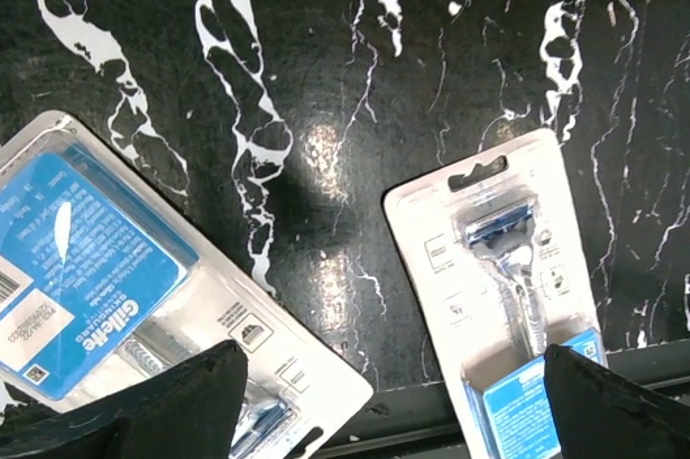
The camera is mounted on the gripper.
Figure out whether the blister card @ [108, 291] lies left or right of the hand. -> left
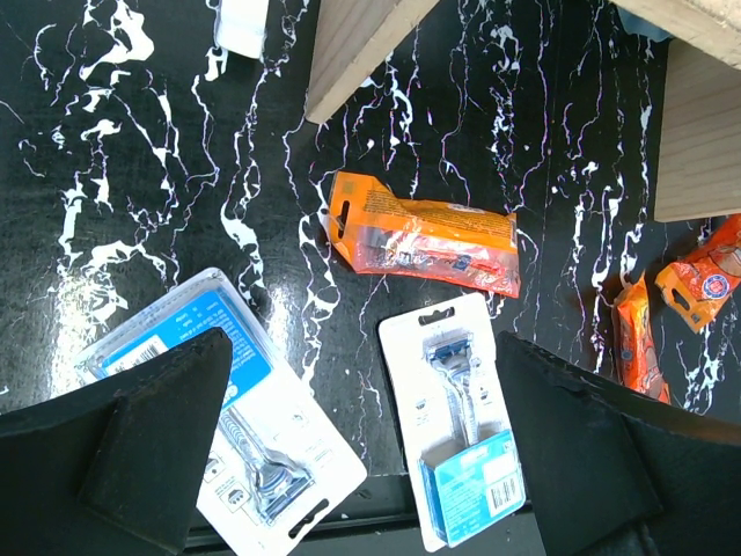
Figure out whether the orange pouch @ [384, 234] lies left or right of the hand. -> right
